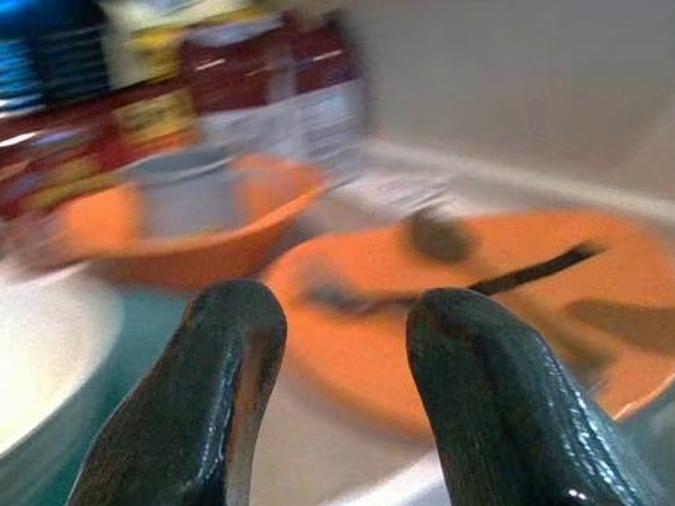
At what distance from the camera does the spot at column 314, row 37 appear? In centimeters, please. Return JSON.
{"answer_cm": 53.4}
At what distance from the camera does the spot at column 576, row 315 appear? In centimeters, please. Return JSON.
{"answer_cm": 30.5}
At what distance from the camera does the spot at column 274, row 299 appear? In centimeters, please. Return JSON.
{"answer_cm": 9.1}
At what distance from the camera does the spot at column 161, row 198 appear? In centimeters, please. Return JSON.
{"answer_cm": 37.7}
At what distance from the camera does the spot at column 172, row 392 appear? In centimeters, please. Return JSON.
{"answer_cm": 6.7}
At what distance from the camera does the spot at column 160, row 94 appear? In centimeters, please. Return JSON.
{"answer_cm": 48.9}
